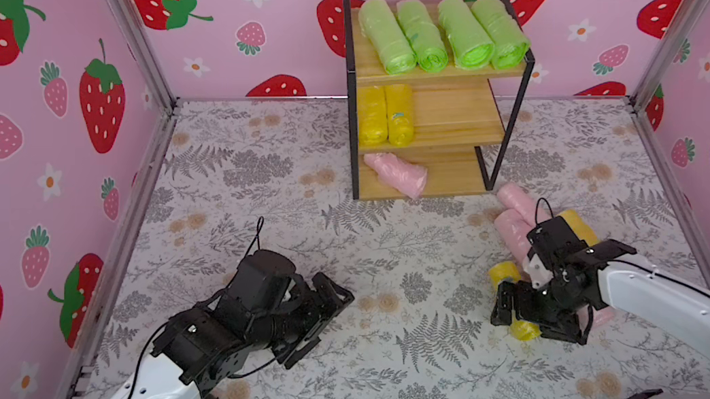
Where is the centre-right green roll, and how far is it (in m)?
(507, 43), 0.772 m
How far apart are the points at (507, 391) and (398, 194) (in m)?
0.409
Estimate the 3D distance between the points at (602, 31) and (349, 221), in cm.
71.0
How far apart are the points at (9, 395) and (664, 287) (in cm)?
92.5
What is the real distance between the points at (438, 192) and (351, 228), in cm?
20.3
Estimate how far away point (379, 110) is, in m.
0.925
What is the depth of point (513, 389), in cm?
81.6
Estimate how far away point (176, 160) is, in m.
1.114
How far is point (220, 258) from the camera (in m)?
0.966
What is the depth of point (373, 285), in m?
0.932
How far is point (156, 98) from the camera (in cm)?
122.1
